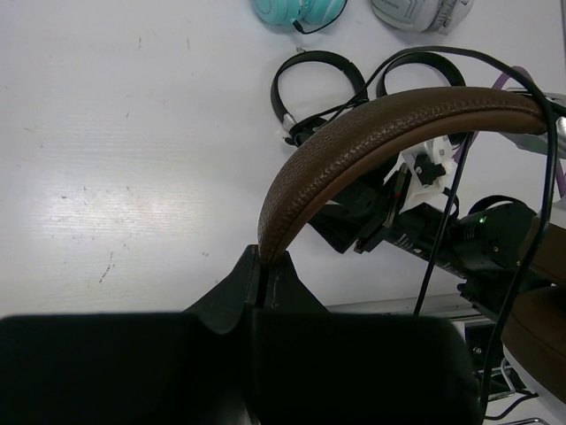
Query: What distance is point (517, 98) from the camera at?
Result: From the viewpoint of this photo, point (517, 98) is 11.2 cm away.
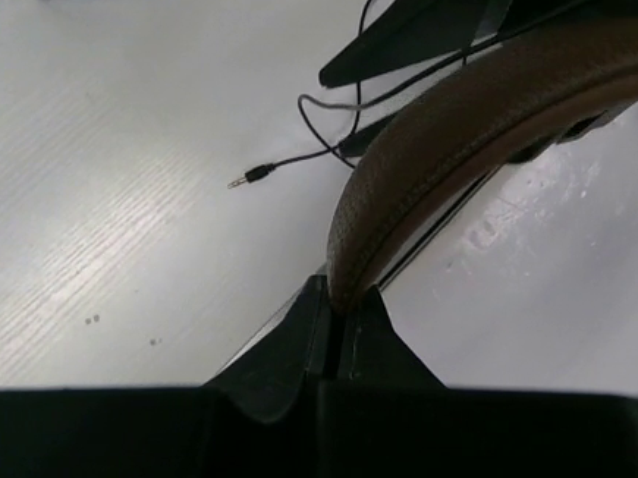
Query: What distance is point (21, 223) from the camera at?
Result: From the viewpoint of this photo, point (21, 223) is 37.4 cm away.
